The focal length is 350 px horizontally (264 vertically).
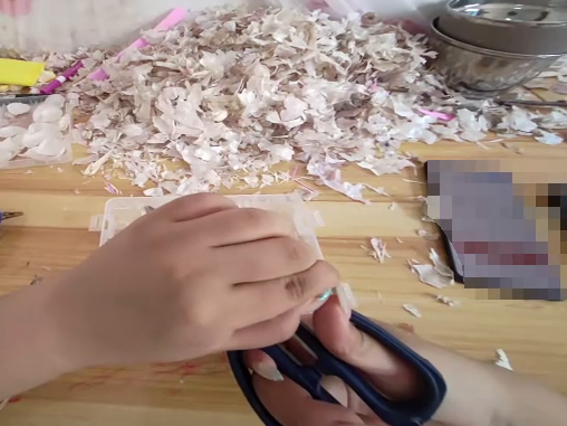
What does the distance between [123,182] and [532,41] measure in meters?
0.501

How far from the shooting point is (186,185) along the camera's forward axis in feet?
1.114

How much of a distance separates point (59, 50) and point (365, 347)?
58.8 cm

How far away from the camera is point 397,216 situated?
387 millimetres

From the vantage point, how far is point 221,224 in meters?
0.143

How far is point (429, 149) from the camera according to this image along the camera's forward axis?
1.480ft

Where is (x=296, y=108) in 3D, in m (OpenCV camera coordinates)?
(0.017, -0.154, 0.394)

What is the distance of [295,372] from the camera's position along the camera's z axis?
0.192 meters

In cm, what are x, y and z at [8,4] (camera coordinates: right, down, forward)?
(-36.9, -38.0, 33.9)

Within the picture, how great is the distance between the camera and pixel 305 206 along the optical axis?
36.7 cm

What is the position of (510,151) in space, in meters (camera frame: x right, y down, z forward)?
(0.242, -0.099, 0.479)

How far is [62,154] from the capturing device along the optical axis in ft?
1.073

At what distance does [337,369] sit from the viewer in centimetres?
19.4

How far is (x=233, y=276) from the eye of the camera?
13.8 cm

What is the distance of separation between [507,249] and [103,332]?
366 mm
